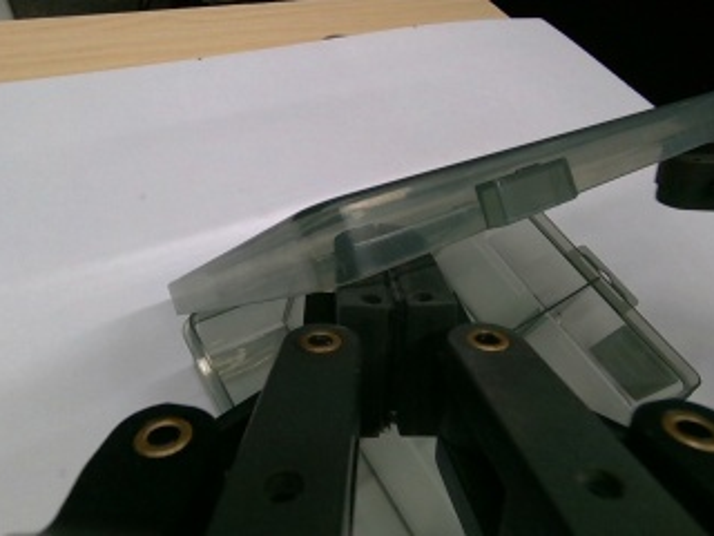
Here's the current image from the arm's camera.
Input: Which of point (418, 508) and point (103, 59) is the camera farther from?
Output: Point (103, 59).
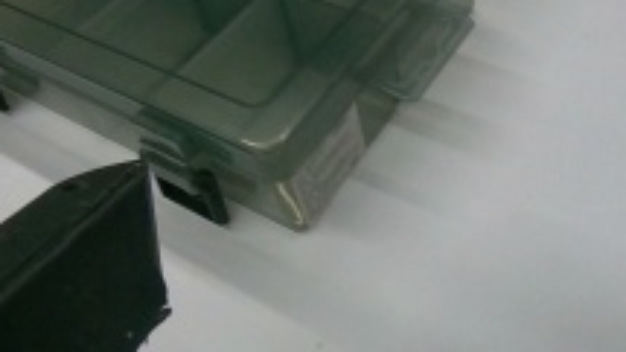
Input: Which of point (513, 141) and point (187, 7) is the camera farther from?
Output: Point (187, 7).
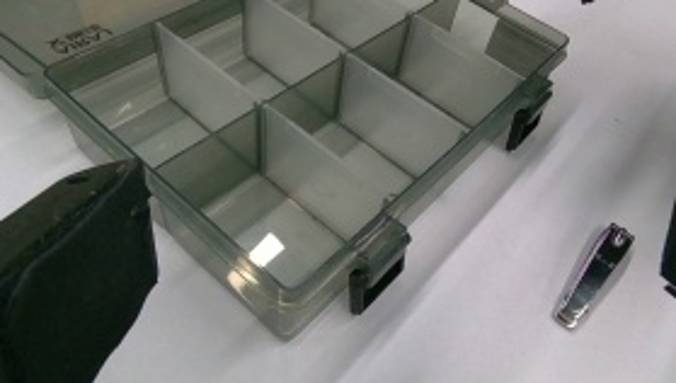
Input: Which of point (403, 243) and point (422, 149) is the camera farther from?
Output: Point (422, 149).
